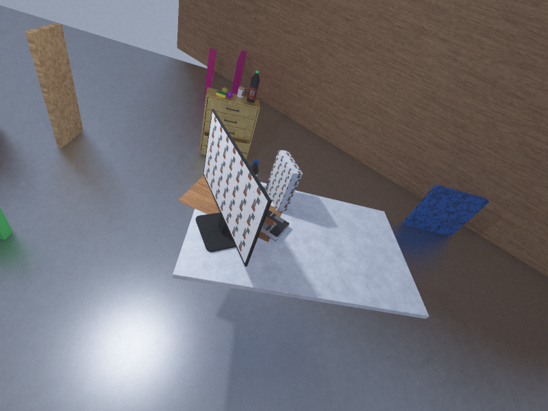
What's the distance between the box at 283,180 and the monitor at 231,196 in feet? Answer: 1.4 ft
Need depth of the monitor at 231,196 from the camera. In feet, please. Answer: 3.5 ft
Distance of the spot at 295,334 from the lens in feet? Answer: 6.2 ft
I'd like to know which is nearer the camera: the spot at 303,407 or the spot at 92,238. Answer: the spot at 303,407
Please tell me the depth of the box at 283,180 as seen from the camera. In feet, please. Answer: 4.6 ft
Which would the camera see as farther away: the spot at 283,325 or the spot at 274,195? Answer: the spot at 283,325
